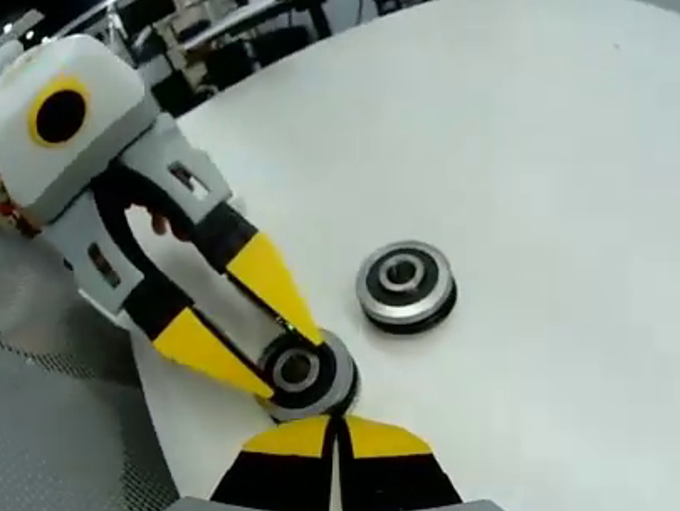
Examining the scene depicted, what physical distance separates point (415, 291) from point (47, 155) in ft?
0.532

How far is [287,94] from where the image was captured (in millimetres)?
405

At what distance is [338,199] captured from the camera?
231 millimetres

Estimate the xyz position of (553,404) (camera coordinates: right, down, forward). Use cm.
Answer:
(8.2, 5.8, 11.1)

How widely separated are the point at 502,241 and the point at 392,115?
170mm

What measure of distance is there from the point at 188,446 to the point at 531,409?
0.152 m

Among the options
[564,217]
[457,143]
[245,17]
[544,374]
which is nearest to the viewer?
[544,374]

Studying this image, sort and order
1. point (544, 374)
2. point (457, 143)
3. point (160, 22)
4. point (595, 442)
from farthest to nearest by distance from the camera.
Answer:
point (160, 22) → point (457, 143) → point (544, 374) → point (595, 442)

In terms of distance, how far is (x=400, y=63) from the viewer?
0.378 metres

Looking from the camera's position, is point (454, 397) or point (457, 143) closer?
point (454, 397)

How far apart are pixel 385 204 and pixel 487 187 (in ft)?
0.210

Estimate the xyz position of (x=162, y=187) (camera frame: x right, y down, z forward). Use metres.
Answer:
(-0.077, -0.029, 0.138)

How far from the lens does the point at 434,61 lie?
357 mm

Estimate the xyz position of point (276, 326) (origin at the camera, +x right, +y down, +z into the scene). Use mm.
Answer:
(-32, 36, 176)

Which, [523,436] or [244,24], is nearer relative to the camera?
[523,436]

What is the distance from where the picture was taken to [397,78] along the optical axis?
0.346m

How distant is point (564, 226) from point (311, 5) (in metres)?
0.734

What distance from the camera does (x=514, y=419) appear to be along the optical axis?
0.371 feet

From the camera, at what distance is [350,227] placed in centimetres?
20.9

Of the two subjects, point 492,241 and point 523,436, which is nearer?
point 523,436

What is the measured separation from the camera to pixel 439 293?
139 millimetres

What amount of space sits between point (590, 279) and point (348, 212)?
0.473ft

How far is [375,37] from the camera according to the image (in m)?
0.494
